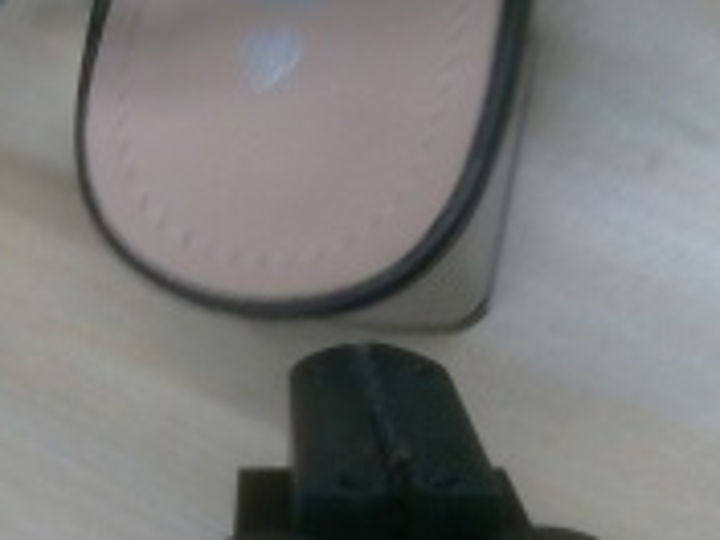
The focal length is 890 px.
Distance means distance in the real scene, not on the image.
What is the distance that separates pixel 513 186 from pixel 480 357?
0.029 metres

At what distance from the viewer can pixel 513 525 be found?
0.260 feet

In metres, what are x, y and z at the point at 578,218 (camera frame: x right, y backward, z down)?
(0.035, -0.151, -0.008)

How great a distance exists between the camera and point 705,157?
0.149m

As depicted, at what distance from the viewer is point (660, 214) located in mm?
149

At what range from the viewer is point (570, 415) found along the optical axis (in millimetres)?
147

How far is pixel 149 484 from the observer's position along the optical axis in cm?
15.5

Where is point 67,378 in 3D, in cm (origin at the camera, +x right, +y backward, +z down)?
(-5.4, -15.9, 2.0)

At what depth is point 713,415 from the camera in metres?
0.144

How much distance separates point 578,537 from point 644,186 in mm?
87

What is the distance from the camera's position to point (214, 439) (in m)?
0.154

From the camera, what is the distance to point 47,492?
157 mm

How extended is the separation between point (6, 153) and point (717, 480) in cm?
13.7

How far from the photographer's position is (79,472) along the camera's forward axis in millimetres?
157

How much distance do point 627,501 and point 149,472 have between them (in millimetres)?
82

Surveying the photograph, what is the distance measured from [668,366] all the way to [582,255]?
0.022 meters

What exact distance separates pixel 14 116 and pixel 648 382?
0.402ft

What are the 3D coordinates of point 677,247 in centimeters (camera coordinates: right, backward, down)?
(5.0, -14.8, -0.3)
